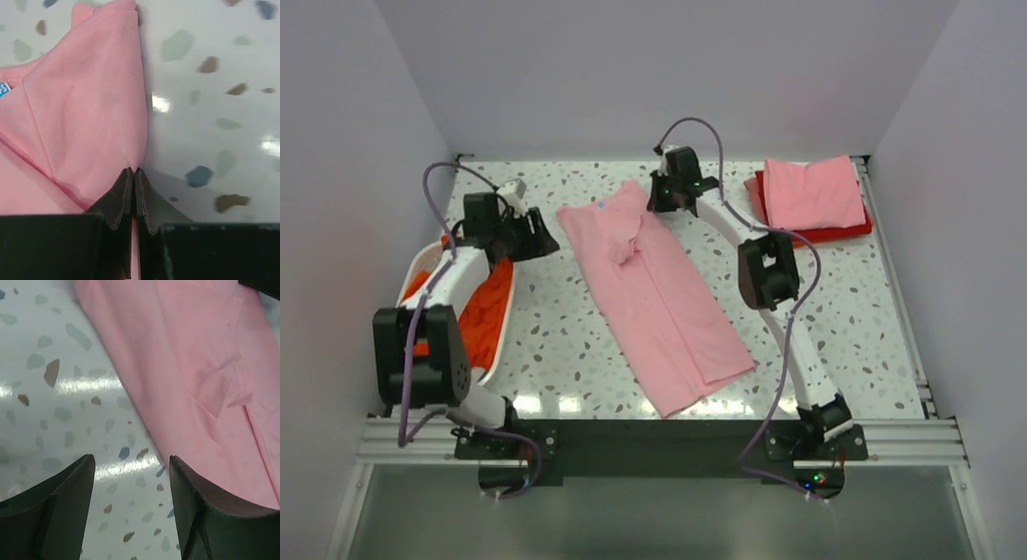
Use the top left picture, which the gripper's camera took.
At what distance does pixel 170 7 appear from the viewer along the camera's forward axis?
13.8cm

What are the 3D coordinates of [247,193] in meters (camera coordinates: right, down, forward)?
(0.058, 0.029, 0.131)

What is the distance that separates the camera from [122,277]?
70 mm

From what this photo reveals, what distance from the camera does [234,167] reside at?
0.13 m

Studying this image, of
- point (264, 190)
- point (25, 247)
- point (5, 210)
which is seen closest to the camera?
point (25, 247)

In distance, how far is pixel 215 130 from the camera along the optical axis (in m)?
0.13

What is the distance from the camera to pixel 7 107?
0.17 meters

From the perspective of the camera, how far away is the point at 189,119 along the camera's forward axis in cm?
13.8

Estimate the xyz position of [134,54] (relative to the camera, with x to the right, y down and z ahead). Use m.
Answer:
(-0.004, -0.049, 0.138)

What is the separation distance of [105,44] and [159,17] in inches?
1.37

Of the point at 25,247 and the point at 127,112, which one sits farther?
the point at 127,112

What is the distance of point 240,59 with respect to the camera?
0.13 m

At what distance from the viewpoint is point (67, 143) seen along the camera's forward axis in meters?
0.16

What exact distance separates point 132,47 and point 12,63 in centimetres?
10.0

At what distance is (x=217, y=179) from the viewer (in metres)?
0.14

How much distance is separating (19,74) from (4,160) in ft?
0.21

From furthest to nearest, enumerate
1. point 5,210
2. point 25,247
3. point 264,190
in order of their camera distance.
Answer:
point 5,210
point 264,190
point 25,247

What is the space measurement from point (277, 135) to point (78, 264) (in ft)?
0.41

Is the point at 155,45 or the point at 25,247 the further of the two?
the point at 155,45

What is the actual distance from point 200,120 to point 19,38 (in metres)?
0.14

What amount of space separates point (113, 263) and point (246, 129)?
102mm

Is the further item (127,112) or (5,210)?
(5,210)

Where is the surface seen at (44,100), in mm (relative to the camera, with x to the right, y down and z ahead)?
(-65, -26, 161)
